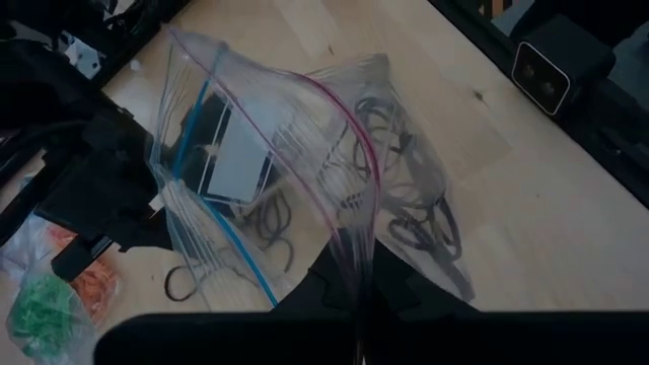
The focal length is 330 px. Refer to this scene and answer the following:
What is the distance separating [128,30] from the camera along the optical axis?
498 mm

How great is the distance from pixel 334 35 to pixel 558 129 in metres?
0.220

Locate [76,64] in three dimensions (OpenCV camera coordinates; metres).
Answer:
(-0.411, -0.199, 0.532)

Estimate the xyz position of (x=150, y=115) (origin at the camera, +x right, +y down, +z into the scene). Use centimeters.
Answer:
(-23.9, -9.6, 44.2)

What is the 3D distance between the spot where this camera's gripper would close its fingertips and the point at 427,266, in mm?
147

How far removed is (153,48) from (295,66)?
0.907 ft

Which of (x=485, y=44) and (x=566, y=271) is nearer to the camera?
(x=566, y=271)

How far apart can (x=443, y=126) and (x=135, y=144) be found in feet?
0.750

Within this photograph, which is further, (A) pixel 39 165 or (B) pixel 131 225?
(A) pixel 39 165

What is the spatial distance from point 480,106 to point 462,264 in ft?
0.393

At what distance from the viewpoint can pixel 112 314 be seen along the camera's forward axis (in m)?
0.371

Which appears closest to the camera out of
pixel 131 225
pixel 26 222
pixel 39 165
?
pixel 131 225

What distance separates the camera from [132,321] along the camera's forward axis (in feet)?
0.115

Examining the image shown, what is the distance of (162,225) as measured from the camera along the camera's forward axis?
25.1cm

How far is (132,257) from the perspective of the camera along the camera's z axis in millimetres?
382

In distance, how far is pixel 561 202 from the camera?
21.2cm

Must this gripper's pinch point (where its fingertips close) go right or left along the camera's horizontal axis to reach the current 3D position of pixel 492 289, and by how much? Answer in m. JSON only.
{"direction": "right", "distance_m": 0.099}

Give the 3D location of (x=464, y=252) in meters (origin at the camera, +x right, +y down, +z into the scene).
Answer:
(0.097, 0.047, 0.229)

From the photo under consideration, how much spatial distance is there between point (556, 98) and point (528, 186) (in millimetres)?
58

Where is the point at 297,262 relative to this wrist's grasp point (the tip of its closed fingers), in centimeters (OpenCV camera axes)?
(-3.6, 4.7, 17.4)

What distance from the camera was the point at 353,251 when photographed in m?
0.086

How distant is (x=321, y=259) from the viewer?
81 millimetres

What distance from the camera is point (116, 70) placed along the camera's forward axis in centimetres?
51.1

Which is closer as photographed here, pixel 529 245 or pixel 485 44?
pixel 529 245

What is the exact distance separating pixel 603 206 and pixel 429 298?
8.17 inches

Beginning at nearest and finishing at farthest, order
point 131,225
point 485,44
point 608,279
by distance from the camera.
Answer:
point 608,279 → point 131,225 → point 485,44

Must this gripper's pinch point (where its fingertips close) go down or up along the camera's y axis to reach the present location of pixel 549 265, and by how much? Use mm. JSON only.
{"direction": "down", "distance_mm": 31}
